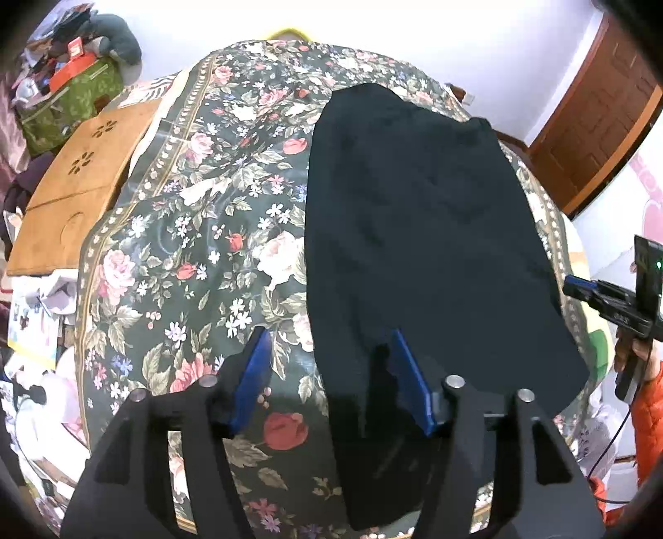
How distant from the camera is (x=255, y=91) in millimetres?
447

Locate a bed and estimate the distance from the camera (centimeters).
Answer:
(198, 216), 24.0 centimeters

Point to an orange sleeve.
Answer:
[647, 398]

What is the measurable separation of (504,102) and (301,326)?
227.9 centimetres

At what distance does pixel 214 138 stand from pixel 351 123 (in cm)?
25.4

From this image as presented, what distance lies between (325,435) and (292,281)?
0.358 ft

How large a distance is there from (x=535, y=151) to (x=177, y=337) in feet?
8.891

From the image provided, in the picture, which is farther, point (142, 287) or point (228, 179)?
point (228, 179)

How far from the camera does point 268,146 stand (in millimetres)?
306

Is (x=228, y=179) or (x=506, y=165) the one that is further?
(x=506, y=165)

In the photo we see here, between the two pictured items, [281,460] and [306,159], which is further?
[306,159]

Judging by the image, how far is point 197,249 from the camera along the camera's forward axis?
0.223 metres

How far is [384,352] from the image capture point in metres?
0.148

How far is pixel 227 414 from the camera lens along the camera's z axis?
6.4 centimetres

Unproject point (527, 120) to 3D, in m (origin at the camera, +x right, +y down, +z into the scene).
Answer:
(1.750, -1.330, 1.477)

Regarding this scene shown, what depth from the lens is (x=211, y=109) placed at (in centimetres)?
38.5

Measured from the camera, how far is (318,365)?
0.491 ft

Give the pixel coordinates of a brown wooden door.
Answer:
(597,108)

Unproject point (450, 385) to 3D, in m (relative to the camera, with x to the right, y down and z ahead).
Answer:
(0.039, 0.039, 0.071)

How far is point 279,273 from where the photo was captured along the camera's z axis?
7.56 inches
